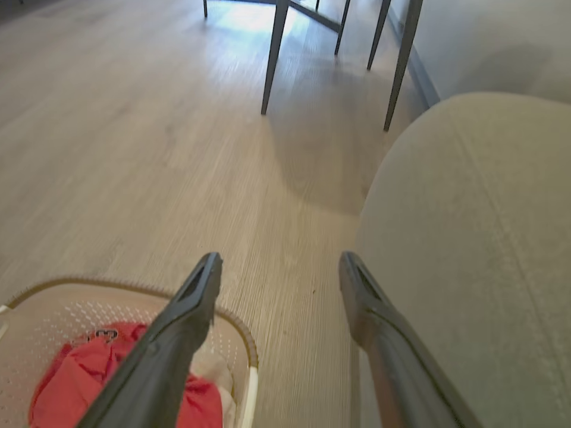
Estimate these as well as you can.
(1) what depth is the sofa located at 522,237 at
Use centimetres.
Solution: About 20.9 centimetres.
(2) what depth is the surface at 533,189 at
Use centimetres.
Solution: About 23.1 centimetres.
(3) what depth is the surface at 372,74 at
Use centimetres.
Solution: About 123.9 centimetres.
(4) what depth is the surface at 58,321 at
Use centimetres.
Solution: About 34.3 centimetres.
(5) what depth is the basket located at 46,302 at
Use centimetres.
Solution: About 32.4 centimetres.
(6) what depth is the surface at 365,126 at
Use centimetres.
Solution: About 95.2 centimetres.
